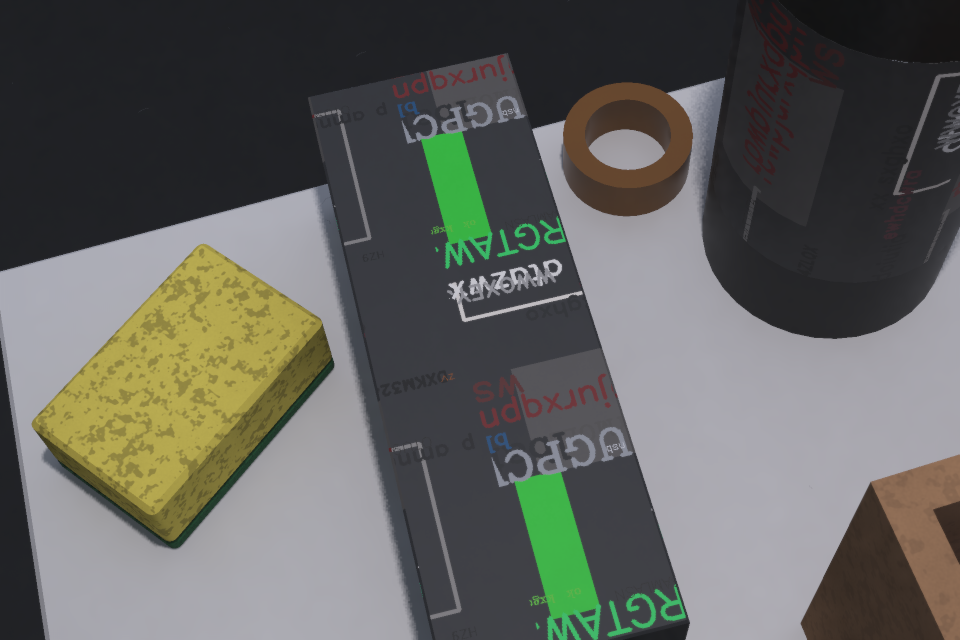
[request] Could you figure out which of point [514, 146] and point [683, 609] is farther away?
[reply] point [514, 146]
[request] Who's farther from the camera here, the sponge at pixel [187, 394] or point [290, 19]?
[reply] point [290, 19]
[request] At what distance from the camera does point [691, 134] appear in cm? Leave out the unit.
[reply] 54.0
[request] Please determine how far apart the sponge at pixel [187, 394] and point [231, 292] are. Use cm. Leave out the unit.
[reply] 4.0
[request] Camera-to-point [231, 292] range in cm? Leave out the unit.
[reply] 49.9
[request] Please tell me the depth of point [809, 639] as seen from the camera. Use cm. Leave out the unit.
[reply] 46.4
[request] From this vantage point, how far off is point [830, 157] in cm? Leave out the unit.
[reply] 42.7
